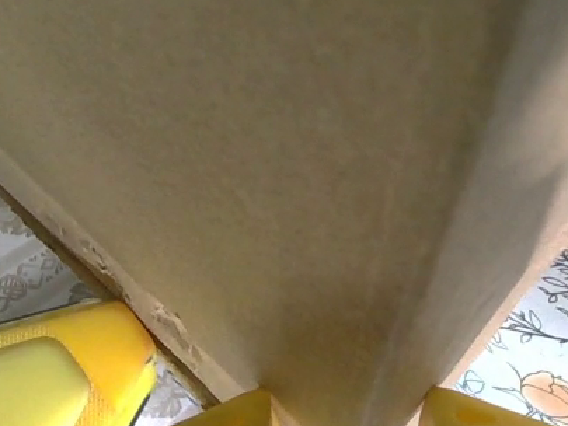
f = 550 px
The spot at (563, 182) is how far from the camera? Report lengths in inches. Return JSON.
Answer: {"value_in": 2.5}
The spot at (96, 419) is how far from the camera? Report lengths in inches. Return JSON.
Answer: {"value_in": 5.6}
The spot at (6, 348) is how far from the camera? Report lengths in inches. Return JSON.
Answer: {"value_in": 4.4}
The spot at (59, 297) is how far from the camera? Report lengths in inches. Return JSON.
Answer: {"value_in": 25.6}
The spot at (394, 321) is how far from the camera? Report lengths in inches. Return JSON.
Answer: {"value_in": 2.7}
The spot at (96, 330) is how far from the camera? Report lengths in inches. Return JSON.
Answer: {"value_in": 5.7}
